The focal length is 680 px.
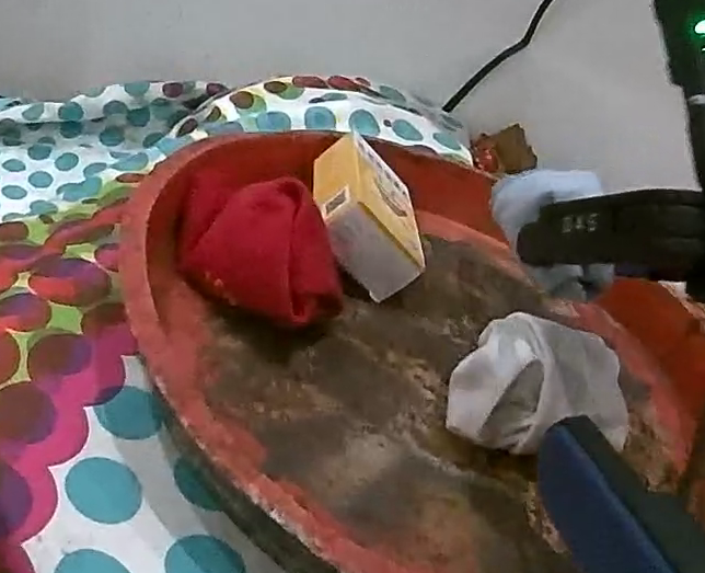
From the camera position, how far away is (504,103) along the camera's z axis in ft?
1.85

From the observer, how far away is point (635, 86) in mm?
526

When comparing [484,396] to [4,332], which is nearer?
[4,332]

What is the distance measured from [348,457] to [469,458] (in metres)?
0.05

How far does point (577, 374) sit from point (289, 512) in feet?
0.49

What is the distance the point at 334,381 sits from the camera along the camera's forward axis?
0.901ft

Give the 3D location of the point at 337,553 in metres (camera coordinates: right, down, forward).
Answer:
(-0.002, 0.067, 0.161)

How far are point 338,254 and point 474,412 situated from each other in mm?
102

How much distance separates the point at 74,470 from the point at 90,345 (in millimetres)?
59

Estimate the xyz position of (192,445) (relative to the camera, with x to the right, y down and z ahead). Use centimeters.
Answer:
(-5.0, 5.2, 21.0)

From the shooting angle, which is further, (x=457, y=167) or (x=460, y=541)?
(x=457, y=167)

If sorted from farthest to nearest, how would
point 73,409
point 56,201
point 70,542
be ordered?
point 56,201 > point 73,409 > point 70,542

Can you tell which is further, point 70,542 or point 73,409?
point 73,409

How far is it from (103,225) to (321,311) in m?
0.12

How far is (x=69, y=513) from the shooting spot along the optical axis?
0.18 meters

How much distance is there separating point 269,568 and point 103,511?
0.05 m

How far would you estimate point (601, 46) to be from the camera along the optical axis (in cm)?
51.9

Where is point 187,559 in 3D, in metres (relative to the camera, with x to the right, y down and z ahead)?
(-0.046, 0.082, 0.185)

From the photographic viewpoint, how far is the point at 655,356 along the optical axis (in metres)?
0.38

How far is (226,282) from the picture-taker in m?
0.27

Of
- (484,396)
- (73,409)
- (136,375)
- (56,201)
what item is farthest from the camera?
(56,201)

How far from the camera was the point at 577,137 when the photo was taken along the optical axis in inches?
22.10

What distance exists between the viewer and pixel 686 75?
199mm
